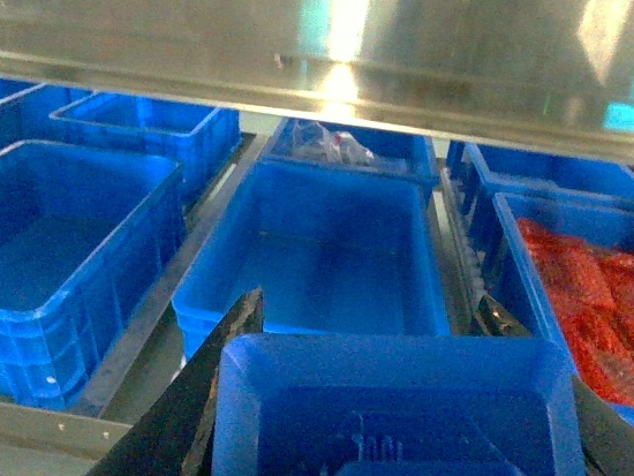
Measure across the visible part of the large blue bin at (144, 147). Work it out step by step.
Real size: about 39.5 cm
Endpoints: (57, 135), (227, 159)
Size in pixels = sqrt((227 - 57)^2 + (159 - 135)^2) = 172 px
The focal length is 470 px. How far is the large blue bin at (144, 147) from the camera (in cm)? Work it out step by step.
Depth = focal length * real size / size in pixels = 470 * 39.5 / 172 = 107.9 cm
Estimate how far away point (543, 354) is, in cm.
6.5
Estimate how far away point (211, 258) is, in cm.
62.8
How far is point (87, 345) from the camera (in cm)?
59.4
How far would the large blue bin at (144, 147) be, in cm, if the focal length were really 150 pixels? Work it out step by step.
Depth = focal length * real size / size in pixels = 150 * 39.5 / 172 = 34.4 cm
